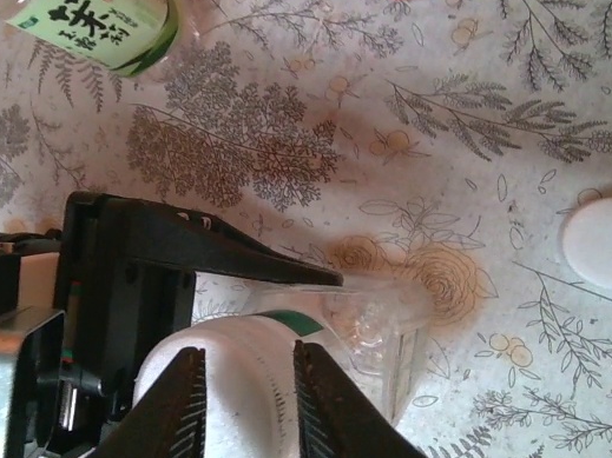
How far left or right of the fingertips is the loose cap?
Maybe 146mm right.
Teleop check — nudging the hand 220mm forward, would it still be short of the loose cap? (yes/no)
No
